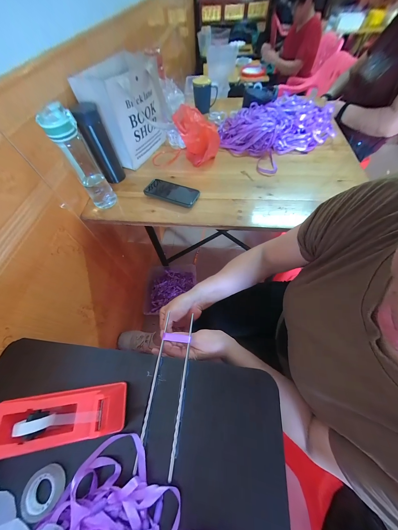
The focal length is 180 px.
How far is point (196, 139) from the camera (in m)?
0.542
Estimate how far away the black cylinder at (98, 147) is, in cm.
52.7
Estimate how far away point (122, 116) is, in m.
0.519
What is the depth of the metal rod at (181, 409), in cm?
29.5
